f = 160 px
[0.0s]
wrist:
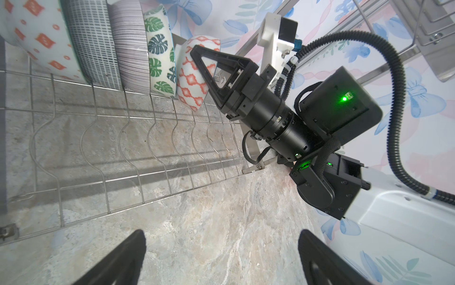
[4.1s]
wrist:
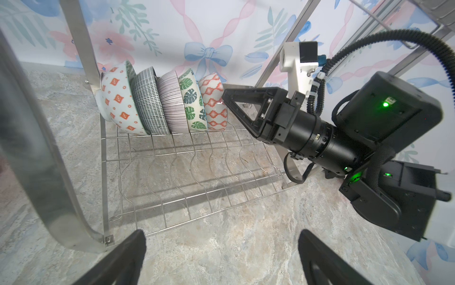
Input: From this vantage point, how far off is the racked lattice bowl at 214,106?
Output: 29.7 cm.
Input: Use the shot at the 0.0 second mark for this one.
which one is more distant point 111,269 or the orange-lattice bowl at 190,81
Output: The orange-lattice bowl at 190,81.
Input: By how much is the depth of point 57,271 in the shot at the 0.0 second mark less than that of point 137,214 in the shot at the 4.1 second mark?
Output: 9.8 cm.
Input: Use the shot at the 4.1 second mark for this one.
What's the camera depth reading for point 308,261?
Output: 8.5 cm.
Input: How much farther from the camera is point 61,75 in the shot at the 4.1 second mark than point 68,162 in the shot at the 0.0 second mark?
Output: 13.4 cm.
